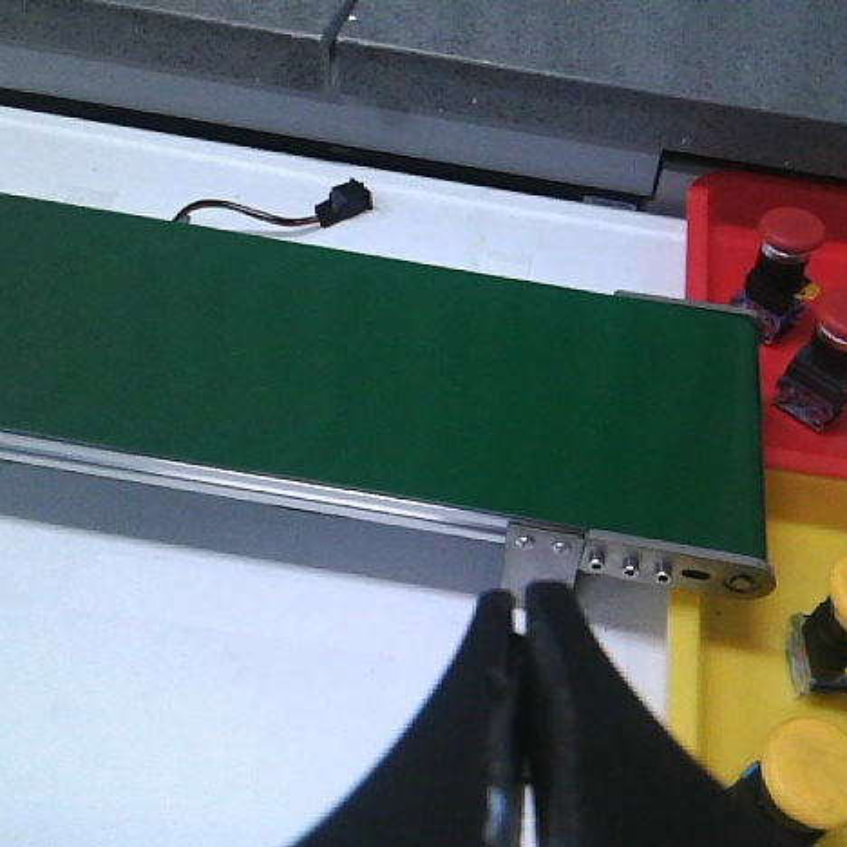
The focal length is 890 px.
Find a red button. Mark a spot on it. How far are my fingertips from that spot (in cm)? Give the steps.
Where the fingertips would meet: at (538, 658), depth ≈ 11.7 cm
Red button: at (793, 230), depth ≈ 50.4 cm
Ahead = object depth - fingertip depth = 50.4 - 11.7 = 38.7 cm
Right of the fingertips ≈ 15.4 cm
Down from the fingertips ≈ -13.5 cm
Total distance = sqrt(ahead^2 + right^2 + down^2) = sqrt(38.7^2 + 15.4^2 + (-13.5)^2) = 43.8 cm
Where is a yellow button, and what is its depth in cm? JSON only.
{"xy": [817, 773], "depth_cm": 31.0}
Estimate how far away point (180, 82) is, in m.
0.624
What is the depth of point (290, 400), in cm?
40.7
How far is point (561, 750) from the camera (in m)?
0.077
